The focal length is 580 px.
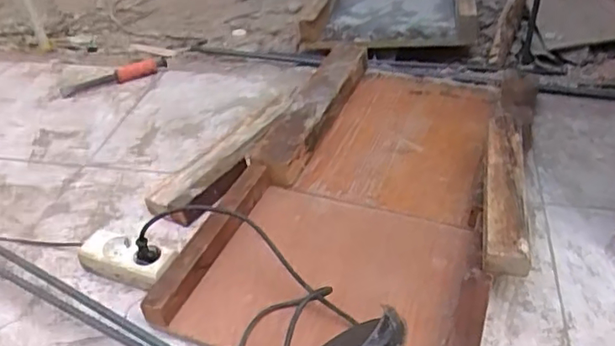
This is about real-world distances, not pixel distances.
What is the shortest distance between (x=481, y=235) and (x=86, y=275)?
0.568 m

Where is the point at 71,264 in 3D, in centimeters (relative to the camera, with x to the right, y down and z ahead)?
(-35.2, 13.7, 86.1)

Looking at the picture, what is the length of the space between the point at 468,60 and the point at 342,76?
36.2 cm

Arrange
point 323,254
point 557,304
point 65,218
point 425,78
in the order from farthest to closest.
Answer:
point 425,78
point 65,218
point 323,254
point 557,304

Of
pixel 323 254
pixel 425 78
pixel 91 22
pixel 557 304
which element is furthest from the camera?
pixel 91 22

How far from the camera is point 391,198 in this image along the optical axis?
930mm

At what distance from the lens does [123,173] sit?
1.049 metres

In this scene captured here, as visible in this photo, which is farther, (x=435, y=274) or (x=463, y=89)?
(x=463, y=89)

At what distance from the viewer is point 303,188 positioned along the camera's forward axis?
3.113 feet

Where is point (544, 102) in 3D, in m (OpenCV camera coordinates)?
(0.469, -0.140, 1.140)

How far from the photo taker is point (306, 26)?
141.4 centimetres

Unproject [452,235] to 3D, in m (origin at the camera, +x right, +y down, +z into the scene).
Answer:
(0.211, 0.091, 0.839)

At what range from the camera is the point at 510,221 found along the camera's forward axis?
755 mm

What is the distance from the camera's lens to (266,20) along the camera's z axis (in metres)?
1.680

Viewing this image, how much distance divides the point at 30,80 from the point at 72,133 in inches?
8.83

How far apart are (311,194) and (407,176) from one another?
0.164m

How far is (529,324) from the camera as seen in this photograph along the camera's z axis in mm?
734

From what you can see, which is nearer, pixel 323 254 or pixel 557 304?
pixel 557 304

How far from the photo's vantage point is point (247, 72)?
1.346m

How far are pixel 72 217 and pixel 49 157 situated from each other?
0.231m

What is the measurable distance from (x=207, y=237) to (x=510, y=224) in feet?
1.334

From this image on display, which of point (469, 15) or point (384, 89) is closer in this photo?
point (384, 89)

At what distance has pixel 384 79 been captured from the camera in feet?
3.979
